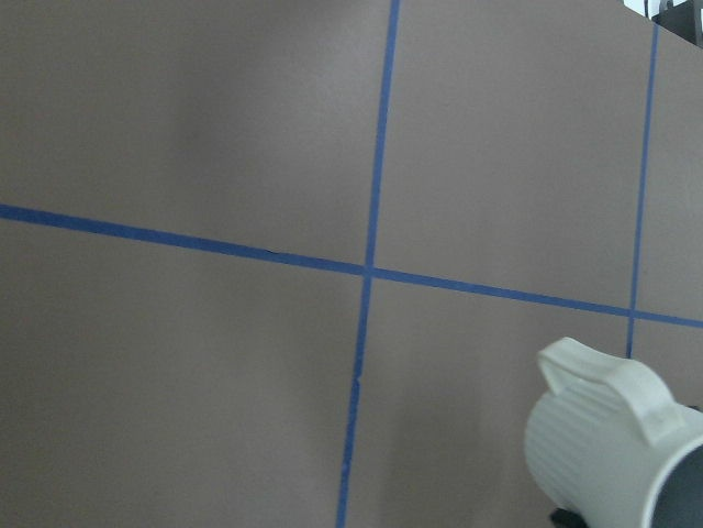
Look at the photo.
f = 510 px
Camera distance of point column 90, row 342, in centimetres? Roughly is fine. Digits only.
39
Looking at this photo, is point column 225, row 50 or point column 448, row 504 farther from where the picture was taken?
point column 448, row 504
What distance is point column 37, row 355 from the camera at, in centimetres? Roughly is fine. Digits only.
38
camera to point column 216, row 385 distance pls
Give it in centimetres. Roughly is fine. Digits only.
43
